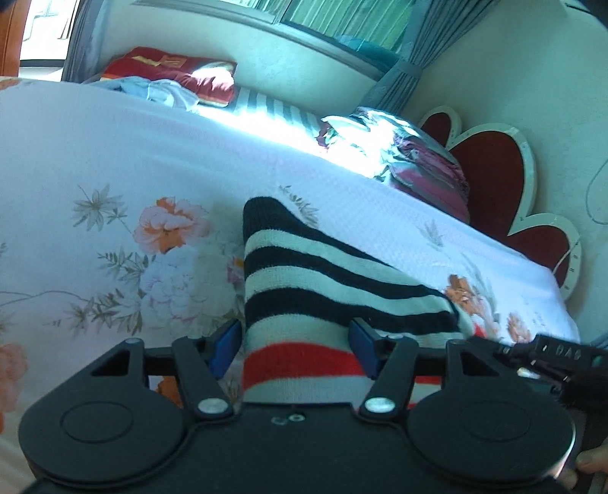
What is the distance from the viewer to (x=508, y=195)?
102.9 centimetres

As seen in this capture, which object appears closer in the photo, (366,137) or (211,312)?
(211,312)

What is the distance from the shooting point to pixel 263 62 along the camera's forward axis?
1.371m

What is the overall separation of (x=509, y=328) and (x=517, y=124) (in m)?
1.364

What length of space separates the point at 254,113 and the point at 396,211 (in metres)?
1.062

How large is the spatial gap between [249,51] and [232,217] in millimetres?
1582

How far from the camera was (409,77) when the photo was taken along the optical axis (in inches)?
55.52

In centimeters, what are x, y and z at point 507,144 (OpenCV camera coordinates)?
(105.3, -56.6, 103.9)

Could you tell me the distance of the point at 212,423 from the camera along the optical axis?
5.4 cm

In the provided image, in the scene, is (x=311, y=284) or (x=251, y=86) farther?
(x=251, y=86)

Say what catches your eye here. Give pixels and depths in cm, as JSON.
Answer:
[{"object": "floral bedsheet", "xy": [113, 160], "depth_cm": 22.9}, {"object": "dark red pillow", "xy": [178, 74], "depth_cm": 99.3}, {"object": "striped knit garment", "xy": [323, 288], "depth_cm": 16.5}, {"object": "red heart-shaped headboard", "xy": [490, 171], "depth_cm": 114.3}, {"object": "grey curtain", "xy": [414, 45], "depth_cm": 124.1}, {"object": "crumpled pale blue cloth", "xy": [151, 89], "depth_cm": 58.2}]

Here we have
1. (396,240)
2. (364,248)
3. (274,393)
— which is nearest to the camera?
(274,393)

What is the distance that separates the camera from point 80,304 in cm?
13.8

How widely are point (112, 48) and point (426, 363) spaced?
6.491 ft

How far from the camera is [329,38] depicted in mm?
1387

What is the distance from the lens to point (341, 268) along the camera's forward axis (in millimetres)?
188

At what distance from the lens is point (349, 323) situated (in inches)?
6.01

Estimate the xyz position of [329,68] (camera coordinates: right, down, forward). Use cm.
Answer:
(19.8, -115.6, 144.7)
